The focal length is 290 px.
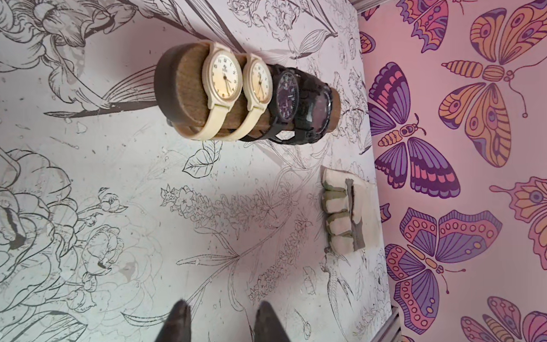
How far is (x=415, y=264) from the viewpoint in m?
0.75

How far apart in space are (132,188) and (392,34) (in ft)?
2.53

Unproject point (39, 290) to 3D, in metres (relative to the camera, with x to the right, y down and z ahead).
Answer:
(-0.142, 0.068, 0.157)

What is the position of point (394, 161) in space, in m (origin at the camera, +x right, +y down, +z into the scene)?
(0.289, -0.024, 0.772)

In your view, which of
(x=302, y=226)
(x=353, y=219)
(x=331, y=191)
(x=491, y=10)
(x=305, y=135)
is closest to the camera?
(x=305, y=135)

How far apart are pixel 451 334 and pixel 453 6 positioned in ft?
2.22

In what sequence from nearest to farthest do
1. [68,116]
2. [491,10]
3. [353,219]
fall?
1. [68,116]
2. [353,219]
3. [491,10]

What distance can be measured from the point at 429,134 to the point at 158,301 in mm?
698

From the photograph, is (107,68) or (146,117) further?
(146,117)

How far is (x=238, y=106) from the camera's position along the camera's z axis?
19.9 centimetres

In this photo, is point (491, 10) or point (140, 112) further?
point (491, 10)

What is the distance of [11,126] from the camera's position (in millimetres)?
148

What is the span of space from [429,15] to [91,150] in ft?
2.64

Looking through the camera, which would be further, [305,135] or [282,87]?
[305,135]

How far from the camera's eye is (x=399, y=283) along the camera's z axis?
768 millimetres

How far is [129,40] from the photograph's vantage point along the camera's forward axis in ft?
0.72

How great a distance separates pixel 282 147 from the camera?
40.8 centimetres

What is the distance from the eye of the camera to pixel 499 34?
2.178ft

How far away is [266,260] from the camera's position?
35.3cm

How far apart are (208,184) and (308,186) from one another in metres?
0.21

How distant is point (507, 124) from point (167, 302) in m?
0.72

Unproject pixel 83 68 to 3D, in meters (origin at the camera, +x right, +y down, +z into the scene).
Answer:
(-0.138, -0.070, 0.186)

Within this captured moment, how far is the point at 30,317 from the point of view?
0.499 feet
